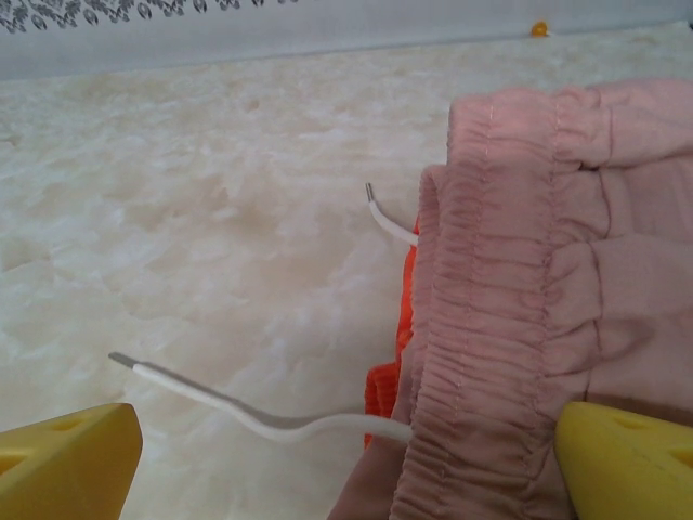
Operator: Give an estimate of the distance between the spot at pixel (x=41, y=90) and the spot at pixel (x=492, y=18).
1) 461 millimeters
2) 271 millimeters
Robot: 1)
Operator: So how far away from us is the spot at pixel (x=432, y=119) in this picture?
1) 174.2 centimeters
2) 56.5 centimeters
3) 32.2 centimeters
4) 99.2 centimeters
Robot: 3)
